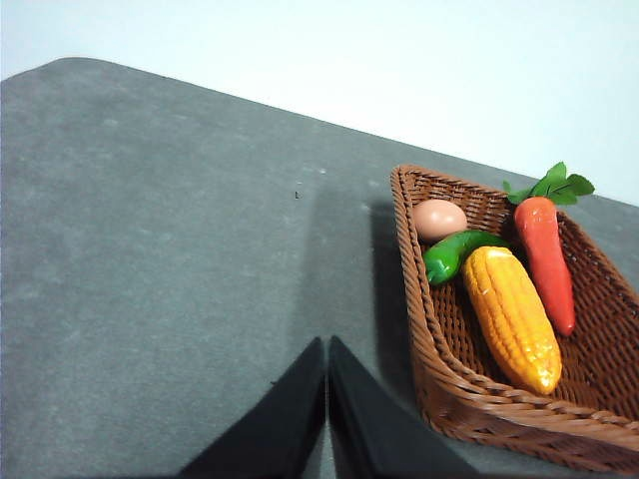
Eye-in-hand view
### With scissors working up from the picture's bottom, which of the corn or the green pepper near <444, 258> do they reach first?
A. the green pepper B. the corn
B

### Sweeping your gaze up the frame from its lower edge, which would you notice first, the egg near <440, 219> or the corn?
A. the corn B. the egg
A

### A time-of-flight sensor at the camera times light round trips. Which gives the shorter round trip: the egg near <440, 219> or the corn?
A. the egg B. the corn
B

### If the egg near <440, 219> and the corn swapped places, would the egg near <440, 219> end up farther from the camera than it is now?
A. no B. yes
A

